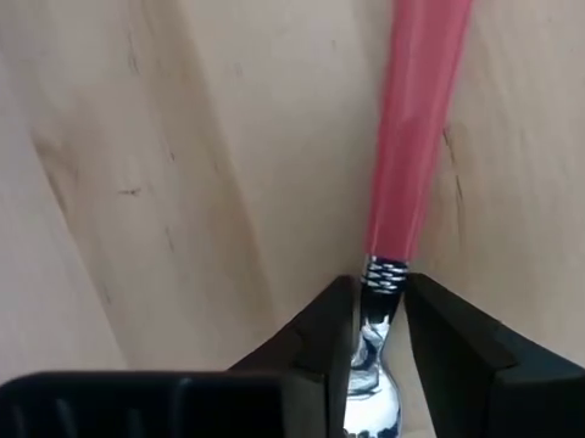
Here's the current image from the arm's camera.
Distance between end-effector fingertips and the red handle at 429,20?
Approximately 0.067 meters.
